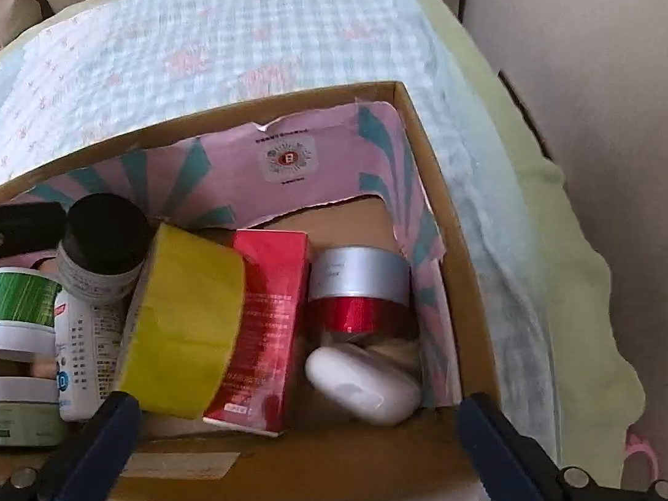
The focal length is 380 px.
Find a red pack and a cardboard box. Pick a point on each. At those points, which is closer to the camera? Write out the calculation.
Red pack: at (262, 370), depth: about 17.9 cm
Cardboard box: at (344, 464), depth: about 13.8 cm
Depths: 13.8 < 17.9
Closer: cardboard box
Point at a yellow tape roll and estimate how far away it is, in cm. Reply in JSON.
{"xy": [188, 300], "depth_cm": 15.7}
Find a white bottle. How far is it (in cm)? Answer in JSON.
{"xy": [88, 331], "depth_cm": 20.4}
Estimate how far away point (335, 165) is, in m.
0.203
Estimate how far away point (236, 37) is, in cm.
31.9
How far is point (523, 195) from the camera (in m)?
0.241
